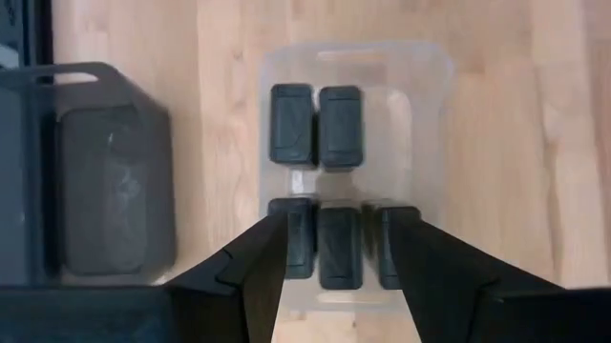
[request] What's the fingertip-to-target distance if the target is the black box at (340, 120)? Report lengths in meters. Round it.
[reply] 0.12 m
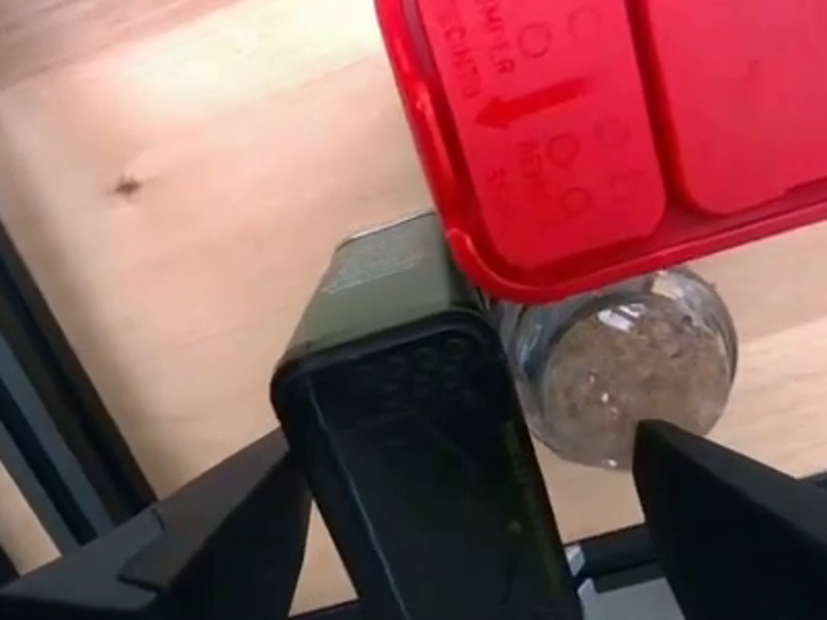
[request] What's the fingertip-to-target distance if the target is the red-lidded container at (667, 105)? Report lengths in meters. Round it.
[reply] 0.06 m
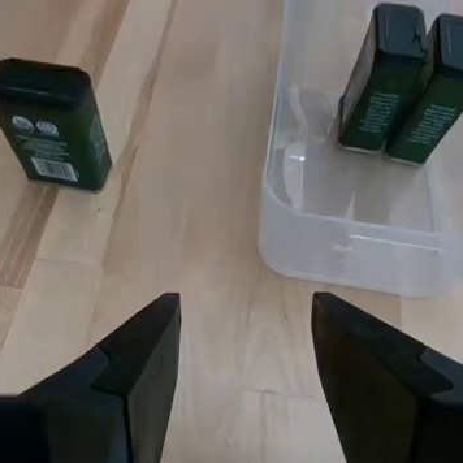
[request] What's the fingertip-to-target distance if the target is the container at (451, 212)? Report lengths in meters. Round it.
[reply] 0.25 m
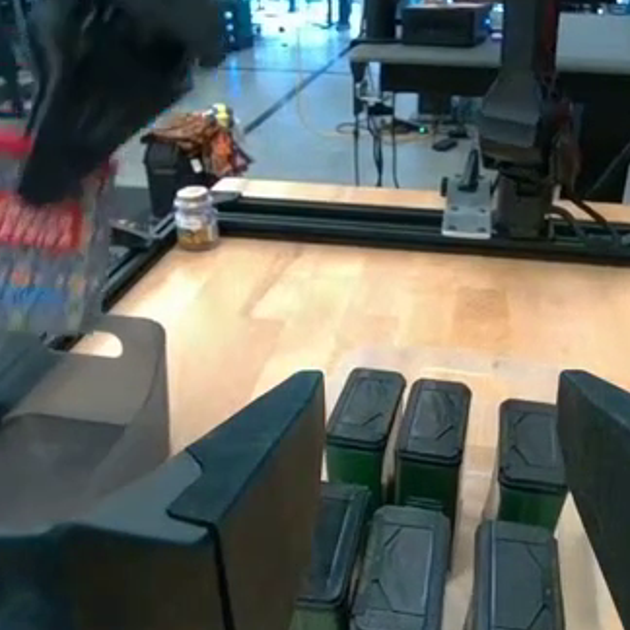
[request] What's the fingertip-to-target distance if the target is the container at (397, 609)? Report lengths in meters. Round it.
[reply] 0.14 m
